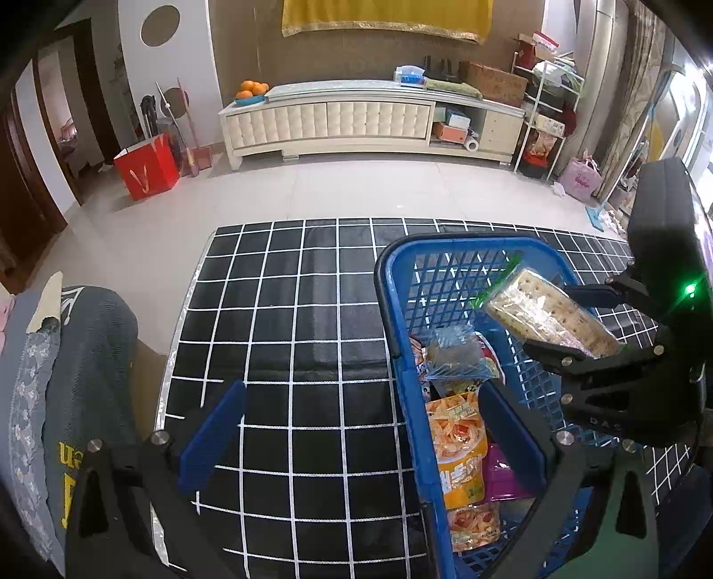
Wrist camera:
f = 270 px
Q: distance camera the surface at (494, 388)
[1] 3.4 cm
[2] 2.0 cm
[3] 5.6 cm
[4] 9.4 cm
A: [4]
Q: Quick one: depth of the surface at (311, 456)?
[1] 11.4 cm
[2] 43.3 cm
[3] 5.9 cm
[4] 22.2 cm
A: [4]
Q: What's the range from the camera to the surface at (221, 215)?
[1] 112.1 cm
[2] 464.5 cm
[3] 945.5 cm
[4] 228.2 cm
A: [1]
Q: Is the surface at (483, 408) more remote from the camera than the surface at (494, 263)?
[1] No
[2] Yes
A: [1]
Q: what depth is the surface at (317, 107) at
[1] 54.3 cm
[2] 112.9 cm
A: [2]
Q: i need the depth for the surface at (476, 346)
[1] 39.7 cm
[2] 25.1 cm
[3] 63.0 cm
A: [2]
Q: Estimate how far the surface at (311, 456) lies from the surface at (494, 263) in the physical scene.
[1] 13.6 cm
[2] 24.8 cm
[3] 7.4 cm
[4] 4.1 cm
A: [2]
